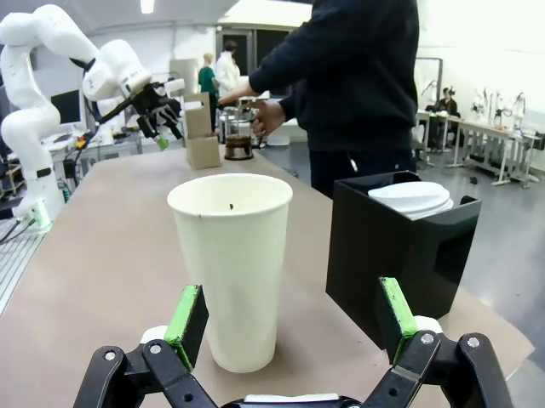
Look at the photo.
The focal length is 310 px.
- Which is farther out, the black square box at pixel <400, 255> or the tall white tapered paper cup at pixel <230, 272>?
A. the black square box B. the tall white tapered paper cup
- A.
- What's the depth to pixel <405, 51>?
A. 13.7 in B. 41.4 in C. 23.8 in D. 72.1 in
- C.
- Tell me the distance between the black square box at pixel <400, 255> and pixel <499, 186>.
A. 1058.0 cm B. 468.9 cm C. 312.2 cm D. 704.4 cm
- B.
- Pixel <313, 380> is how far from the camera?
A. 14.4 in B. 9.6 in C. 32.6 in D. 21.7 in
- B.
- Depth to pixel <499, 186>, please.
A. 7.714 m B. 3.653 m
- B.
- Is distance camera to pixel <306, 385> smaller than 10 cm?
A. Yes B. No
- B.
